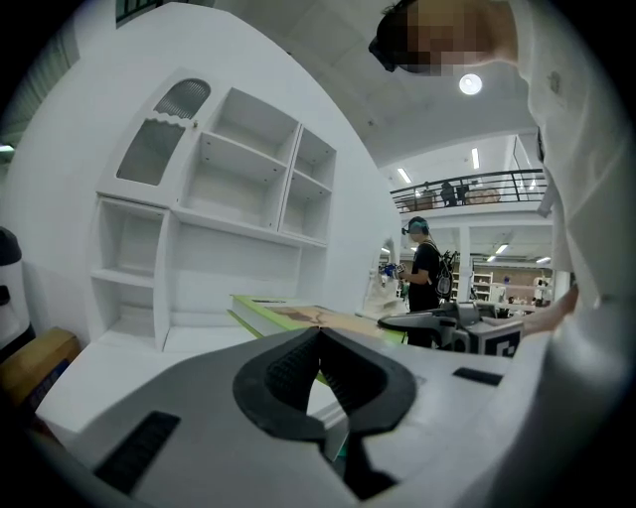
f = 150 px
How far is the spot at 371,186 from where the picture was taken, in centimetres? Approximately 163.6 cm.
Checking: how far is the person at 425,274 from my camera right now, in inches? Approximately 41.9 in.
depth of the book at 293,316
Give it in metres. Approximately 0.189 m.
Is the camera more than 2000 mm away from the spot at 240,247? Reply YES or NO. NO.
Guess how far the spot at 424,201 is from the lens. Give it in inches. Approximately 167.5 in.
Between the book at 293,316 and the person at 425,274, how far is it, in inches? Approximately 49.7 in.
